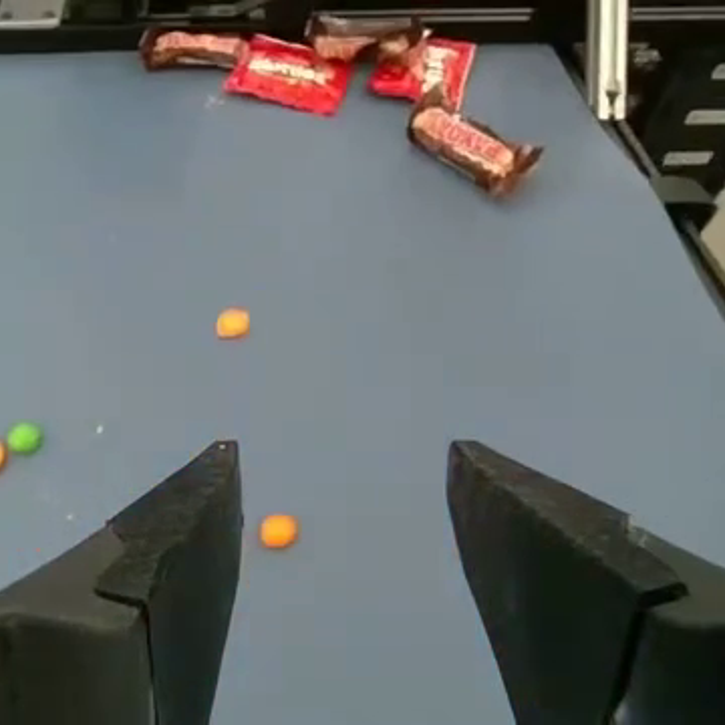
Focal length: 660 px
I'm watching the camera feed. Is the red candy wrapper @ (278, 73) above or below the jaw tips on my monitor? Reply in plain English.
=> The red candy wrapper @ (278, 73) appears above the jaw tips in the photo.
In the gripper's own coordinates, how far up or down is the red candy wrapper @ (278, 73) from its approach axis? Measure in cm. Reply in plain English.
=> The up/down move of the end effector in its own frame that lines it up with the red candy wrapper @ (278, 73) is 9.6 cm up.
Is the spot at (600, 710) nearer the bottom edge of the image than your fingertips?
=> Yes.
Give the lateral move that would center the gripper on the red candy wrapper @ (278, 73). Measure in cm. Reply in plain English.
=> Compared with the fingertips, the red candy wrapper @ (278, 73) sits off to the side by 1.8 cm left.
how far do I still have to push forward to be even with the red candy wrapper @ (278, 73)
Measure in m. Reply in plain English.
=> For the fingertips to be even with the red candy wrapper @ (278, 73), the arm must advance 0.421 m.
